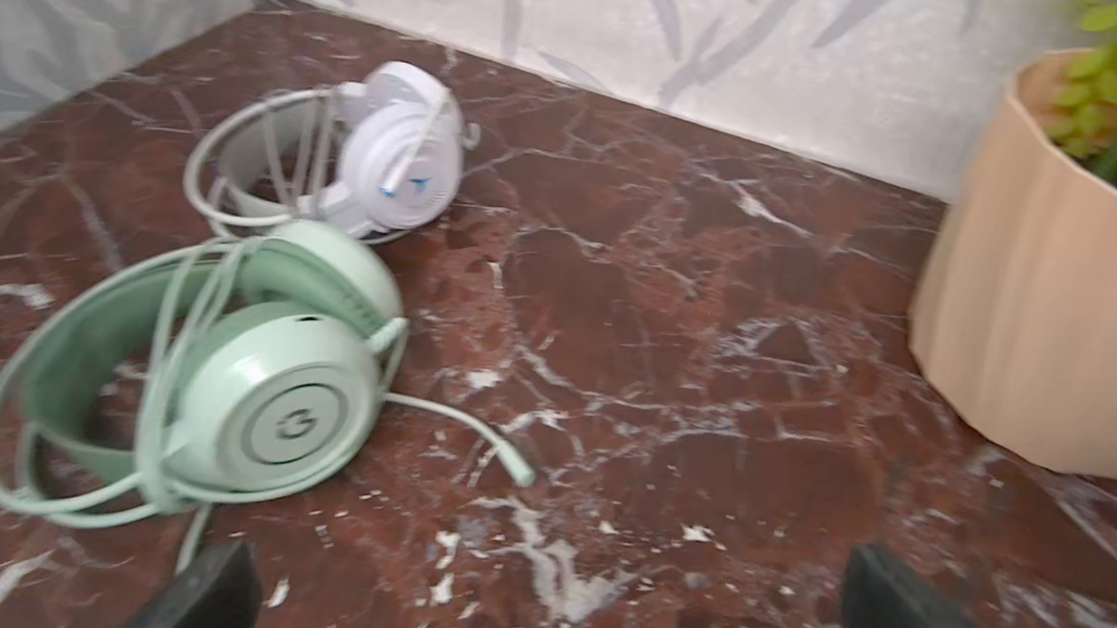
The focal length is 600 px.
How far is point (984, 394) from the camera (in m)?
0.371
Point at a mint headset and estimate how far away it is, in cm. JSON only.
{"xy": [268, 377], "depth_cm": 29.8}
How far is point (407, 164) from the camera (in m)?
0.421
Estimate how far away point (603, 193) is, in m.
0.550
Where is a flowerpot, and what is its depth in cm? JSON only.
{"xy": [1108, 337], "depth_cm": 29.9}
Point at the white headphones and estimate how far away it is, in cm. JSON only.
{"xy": [392, 188], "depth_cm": 41.4}
